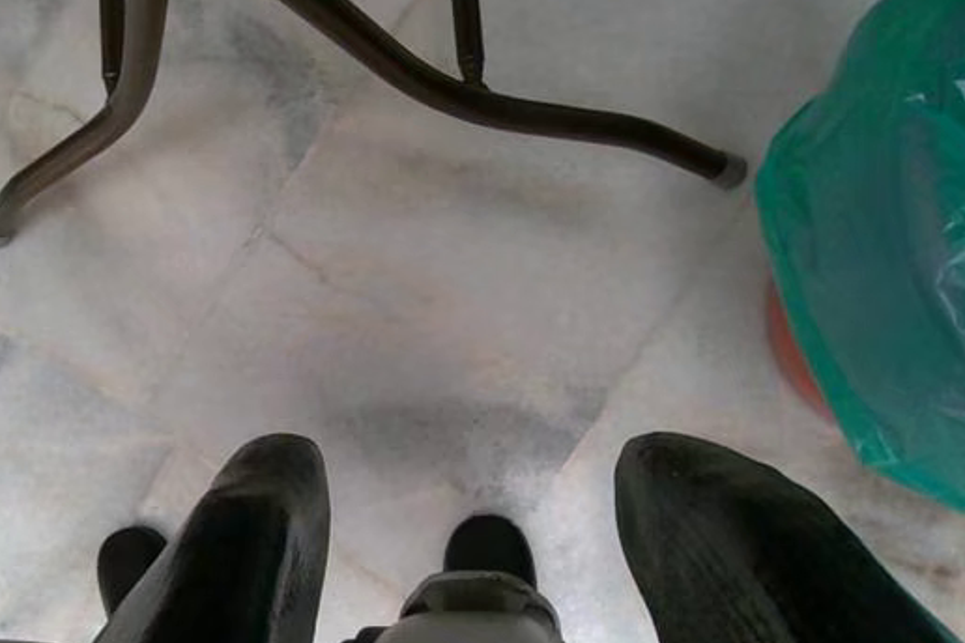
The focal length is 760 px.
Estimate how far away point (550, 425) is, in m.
0.60
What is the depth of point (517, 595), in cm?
28.2
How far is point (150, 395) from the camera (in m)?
0.65
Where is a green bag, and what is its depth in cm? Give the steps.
Pixel: (874, 247)
Endpoints: (861, 21), (861, 458)
Apparent size = 458 - 21 = 437 px
Actual size ≈ 21.6 cm
Distance from the camera = focal length * actual size / apparent size = 760 * 21.6 / 437 = 37.6 cm
